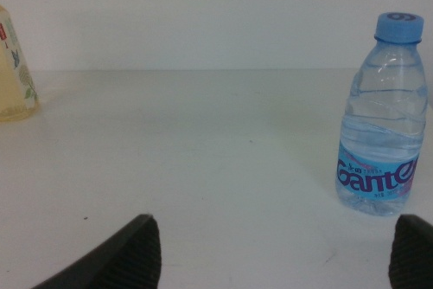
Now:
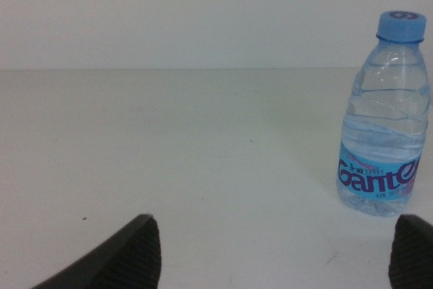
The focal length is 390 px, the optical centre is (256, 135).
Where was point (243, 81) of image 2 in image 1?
[242, 82]
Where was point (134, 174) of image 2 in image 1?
[134, 174]
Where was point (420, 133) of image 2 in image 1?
[418, 133]
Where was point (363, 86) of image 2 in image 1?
[361, 87]
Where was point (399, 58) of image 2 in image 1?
[397, 59]
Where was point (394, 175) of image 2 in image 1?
[392, 174]
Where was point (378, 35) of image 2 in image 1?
[376, 37]
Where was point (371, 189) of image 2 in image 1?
[369, 189]
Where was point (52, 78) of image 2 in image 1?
[52, 79]
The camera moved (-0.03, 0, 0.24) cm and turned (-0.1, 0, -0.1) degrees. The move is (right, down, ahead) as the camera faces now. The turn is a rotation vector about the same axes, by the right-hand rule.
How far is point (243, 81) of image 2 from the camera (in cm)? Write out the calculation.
Match in image 1: (242, 82)
Lens distortion: small
With the camera's turn undone = (242, 82) rotated by (0.1, 0, 0.1) degrees = (242, 81)
Parallax in x = 242 - 243 = -1 px, too small to triangulate
Depth by eye ≈ 59.7 cm
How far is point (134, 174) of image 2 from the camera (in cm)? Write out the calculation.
Match in image 1: (134, 174)
Lens distortion: small
With the camera's turn undone = (134, 174) rotated by (0.1, 0, 0.1) degrees = (134, 173)
Parallax in y = 173 - 174 = -1 px, too small to triangulate
Depth by eye ≈ 39.6 cm
